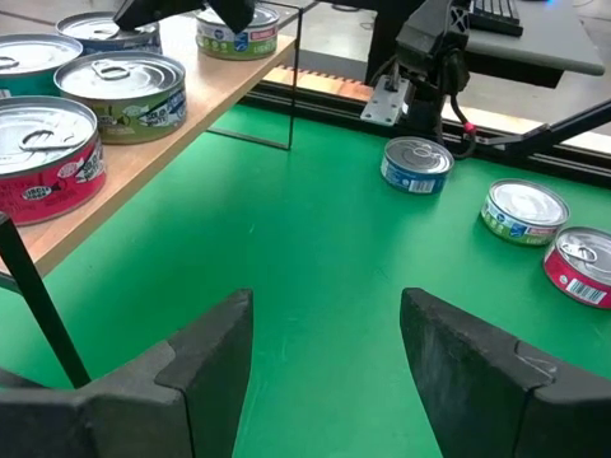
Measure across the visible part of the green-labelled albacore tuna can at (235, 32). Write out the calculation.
Physical size ≈ 7.7 cm
Edges: (197, 32), (276, 32)
Size in pixels = 276 − 197 = 79 px
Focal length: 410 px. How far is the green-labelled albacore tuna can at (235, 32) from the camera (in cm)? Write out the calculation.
Distance from the camera = focal length × physical size / size in pixels = 410 × 7.7 / 79 = 40.0 cm
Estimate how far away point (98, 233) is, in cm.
42.1
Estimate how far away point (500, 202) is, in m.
0.45
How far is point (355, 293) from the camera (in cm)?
38.5
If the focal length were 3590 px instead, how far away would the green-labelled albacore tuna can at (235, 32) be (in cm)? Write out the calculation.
Distance from the camera = focal length × physical size / size in pixels = 3590 × 7.7 / 79 = 349.9 cm
